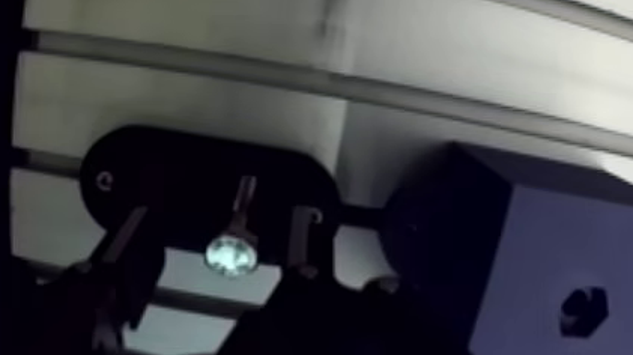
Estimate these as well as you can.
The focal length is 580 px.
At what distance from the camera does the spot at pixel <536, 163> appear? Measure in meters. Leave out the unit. 0.208
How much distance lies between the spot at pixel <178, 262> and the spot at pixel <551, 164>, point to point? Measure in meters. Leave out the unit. 0.155
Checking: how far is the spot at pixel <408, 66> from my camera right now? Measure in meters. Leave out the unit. 0.218
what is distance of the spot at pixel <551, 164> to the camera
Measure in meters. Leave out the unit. 0.210
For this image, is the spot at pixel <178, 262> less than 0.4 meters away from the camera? yes
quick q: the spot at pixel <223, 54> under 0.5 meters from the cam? yes
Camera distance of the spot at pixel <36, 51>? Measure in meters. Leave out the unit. 0.214
